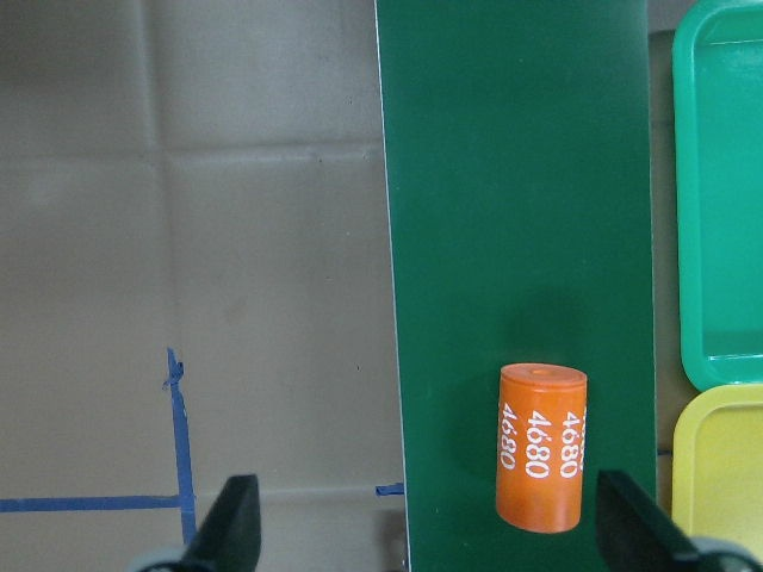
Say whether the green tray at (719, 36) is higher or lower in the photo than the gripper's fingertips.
Higher.
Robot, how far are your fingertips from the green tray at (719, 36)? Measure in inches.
14
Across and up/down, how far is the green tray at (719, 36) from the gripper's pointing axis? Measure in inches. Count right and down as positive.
[8, -8]
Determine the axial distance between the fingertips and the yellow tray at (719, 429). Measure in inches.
9
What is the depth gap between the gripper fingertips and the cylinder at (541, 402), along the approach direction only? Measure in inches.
4
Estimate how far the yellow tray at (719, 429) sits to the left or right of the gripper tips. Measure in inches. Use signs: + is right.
9
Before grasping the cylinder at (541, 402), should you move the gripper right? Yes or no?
Yes.
